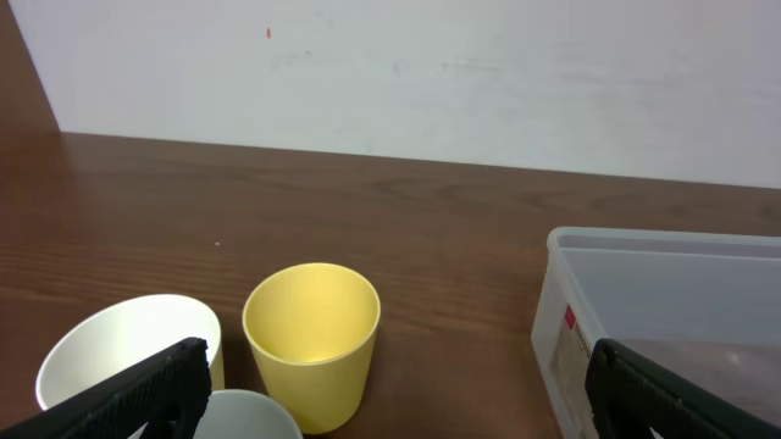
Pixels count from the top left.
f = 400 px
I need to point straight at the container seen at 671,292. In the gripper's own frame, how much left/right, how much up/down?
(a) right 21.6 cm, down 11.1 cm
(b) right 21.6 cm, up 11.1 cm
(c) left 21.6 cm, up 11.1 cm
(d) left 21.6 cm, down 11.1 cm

(a)

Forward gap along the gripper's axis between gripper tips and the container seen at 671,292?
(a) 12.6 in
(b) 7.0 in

(b)

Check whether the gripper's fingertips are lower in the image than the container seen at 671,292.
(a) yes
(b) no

(a)

